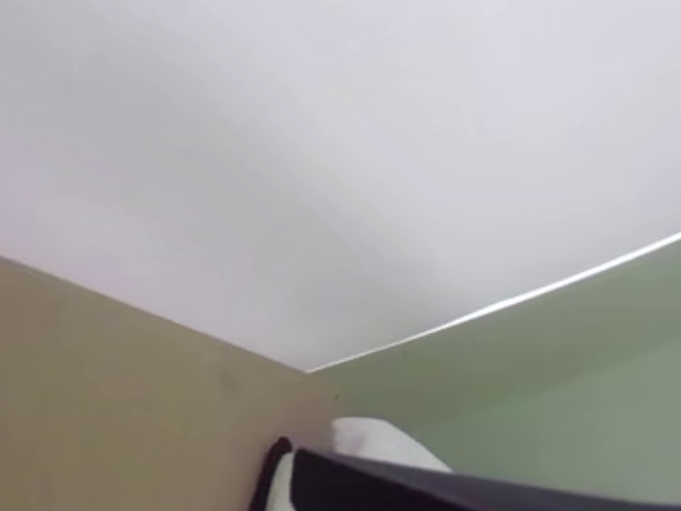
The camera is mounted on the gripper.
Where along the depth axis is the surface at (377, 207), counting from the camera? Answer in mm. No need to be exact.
738
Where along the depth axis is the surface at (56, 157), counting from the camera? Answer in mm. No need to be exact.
502
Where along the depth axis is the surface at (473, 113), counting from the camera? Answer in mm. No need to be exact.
628
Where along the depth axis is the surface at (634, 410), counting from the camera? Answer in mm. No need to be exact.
1871
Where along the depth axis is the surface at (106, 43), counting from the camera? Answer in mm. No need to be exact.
417
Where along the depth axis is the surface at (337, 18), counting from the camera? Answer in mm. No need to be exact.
470
